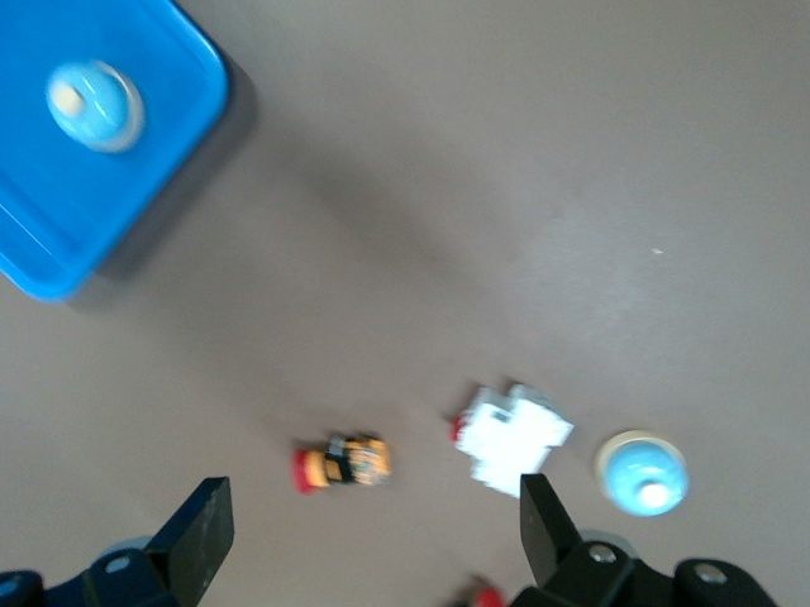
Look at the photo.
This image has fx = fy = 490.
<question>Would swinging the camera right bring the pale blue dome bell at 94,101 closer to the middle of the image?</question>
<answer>no</answer>
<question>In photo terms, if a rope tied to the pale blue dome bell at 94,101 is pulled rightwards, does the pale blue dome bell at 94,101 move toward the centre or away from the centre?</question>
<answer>toward the centre</answer>
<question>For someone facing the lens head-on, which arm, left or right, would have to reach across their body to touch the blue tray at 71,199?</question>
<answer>left</answer>
